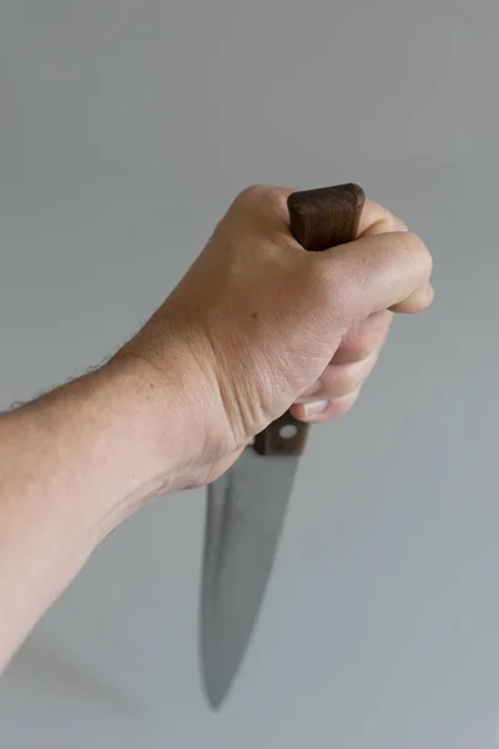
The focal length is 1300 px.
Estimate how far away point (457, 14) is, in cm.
79.3
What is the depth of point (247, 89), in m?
0.82
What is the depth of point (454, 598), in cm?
73.7
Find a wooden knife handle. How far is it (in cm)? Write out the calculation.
Position in the image: (316, 236)
Endpoints: (278, 453), (336, 186)
Size in the image = √((336 − 278)² + (453 − 186)²) = 273 px
Physical size ≈ 10.7 cm
Depth = focal length × physical size ÷ size in the image = 1300 × 10.7 ÷ 273 = 51.0 cm
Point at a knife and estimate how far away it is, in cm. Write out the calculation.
Position in the image: (260, 479)
Endpoints: (211, 704), (334, 187)
Size in the image = √((334 − 211)² + (704 − 187)²) = 531 px
Physical size ≈ 25.3 cm
Depth = focal length × physical size ÷ size in the image = 1300 × 25.3 ÷ 531 = 61.9 cm
